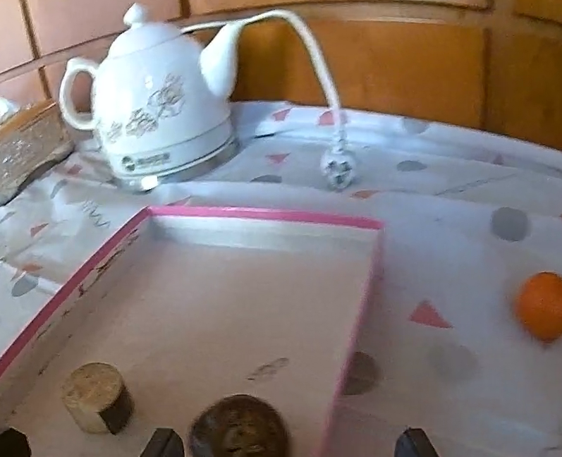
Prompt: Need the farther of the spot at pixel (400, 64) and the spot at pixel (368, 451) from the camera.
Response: The spot at pixel (400, 64)

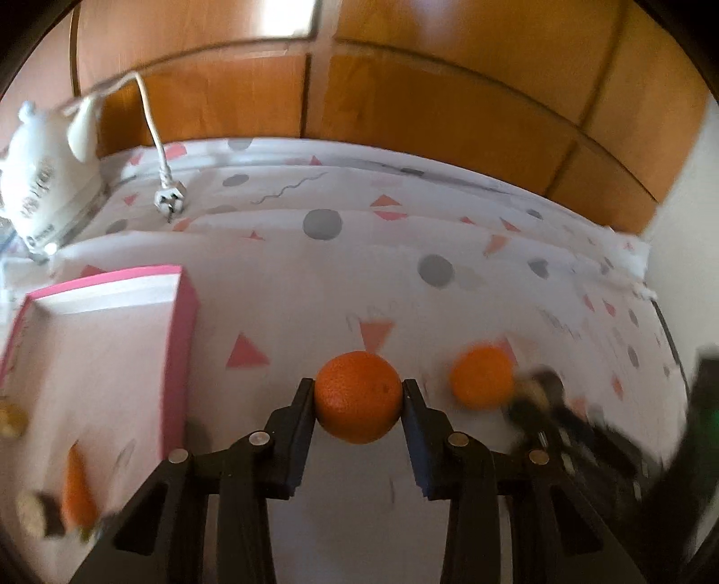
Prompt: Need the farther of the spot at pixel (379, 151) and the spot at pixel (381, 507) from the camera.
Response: The spot at pixel (379, 151)

